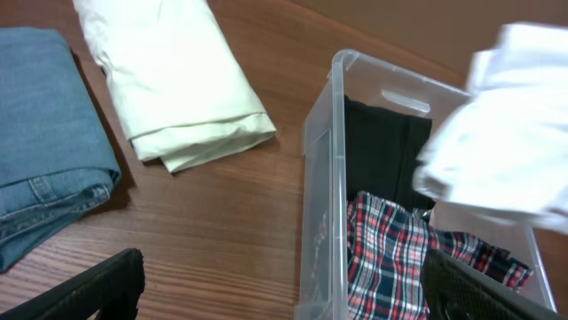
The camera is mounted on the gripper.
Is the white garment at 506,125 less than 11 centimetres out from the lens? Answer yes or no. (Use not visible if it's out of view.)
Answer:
no
